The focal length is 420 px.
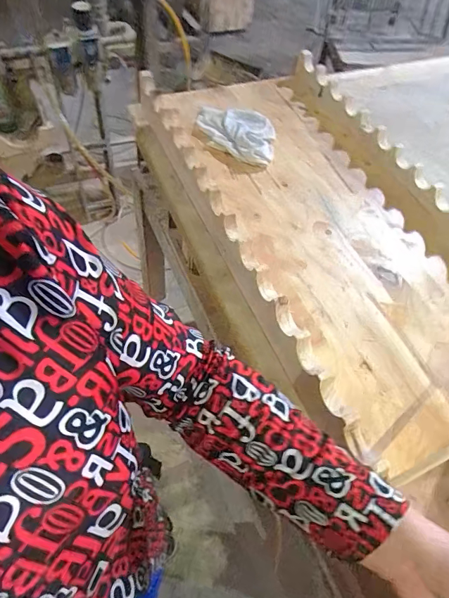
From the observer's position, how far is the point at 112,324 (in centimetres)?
27.0

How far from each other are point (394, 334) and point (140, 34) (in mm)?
1222

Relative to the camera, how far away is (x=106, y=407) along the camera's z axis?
0.813 feet

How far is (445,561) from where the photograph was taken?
0.271 meters

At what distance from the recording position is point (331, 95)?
77.8 cm

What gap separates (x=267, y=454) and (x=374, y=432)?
198 millimetres

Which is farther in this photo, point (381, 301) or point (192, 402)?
point (381, 301)

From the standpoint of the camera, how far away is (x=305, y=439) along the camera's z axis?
327 millimetres

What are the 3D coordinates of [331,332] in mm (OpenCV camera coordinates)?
(136, 42, 528)

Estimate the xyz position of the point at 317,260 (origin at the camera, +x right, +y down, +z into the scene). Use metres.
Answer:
(0.132, -0.054, 0.591)

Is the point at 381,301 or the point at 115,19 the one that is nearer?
the point at 381,301

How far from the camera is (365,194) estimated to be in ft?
2.242

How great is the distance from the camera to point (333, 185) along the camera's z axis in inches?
26.94

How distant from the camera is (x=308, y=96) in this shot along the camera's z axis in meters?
0.799

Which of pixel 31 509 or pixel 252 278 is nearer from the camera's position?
pixel 31 509

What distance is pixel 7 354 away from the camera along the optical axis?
0.205 metres

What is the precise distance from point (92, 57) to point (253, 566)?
1493mm

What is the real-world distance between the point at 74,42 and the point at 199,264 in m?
0.910

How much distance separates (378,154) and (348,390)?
16.90 inches

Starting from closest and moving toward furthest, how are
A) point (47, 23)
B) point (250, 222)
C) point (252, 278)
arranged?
point (252, 278) < point (250, 222) < point (47, 23)

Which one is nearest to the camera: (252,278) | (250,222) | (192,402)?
(192,402)

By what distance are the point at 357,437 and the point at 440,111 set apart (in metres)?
0.802

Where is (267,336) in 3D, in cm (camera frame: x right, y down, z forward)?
(5.5, 4.8, 53.0)
